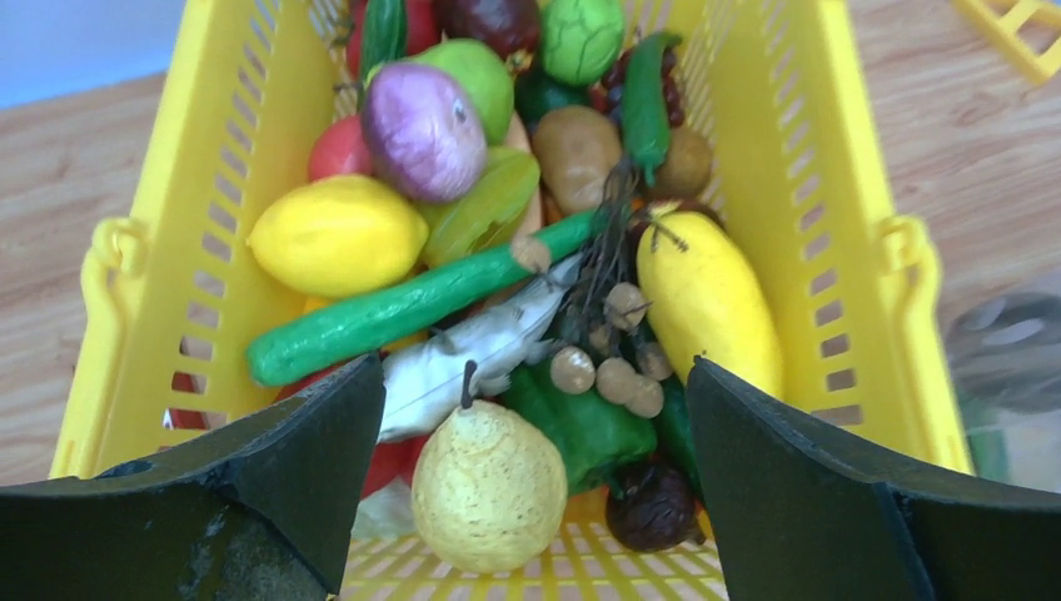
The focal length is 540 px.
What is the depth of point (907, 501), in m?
0.062
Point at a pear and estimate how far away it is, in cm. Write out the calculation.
Pixel: (488, 476)
Opposite edges: (452, 564), (526, 421)
Size in pixels = √((526 - 452)² + (564 - 421)²) = 161 px
Real size ≈ 6.9 cm
Depth = focal length · real size / size in pixels = 540 · 6.9 / 161 = 23.1 cm
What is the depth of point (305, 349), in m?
0.263
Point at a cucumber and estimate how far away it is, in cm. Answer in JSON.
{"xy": [348, 328], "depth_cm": 27.2}
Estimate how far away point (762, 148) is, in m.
0.312
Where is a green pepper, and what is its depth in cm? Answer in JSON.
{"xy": [602, 437], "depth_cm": 27.7}
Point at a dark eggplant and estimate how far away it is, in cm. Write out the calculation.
Pixel: (517, 28)
Opposite edges: (448, 36), (539, 36)
Size in pixels = 539 - 448 = 91 px
Real size ≈ 6.3 cm
Depth = focal length · real size / size in pixels = 540 · 6.3 / 91 = 37.4 cm
